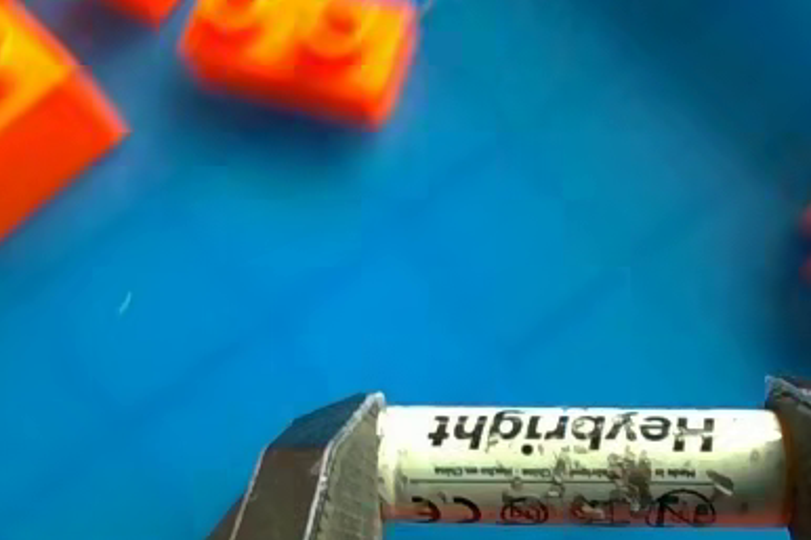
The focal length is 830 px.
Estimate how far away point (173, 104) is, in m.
0.13
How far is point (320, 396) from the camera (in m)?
0.12
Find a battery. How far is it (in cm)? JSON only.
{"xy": [572, 463], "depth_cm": 9.6}
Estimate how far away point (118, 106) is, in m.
0.13
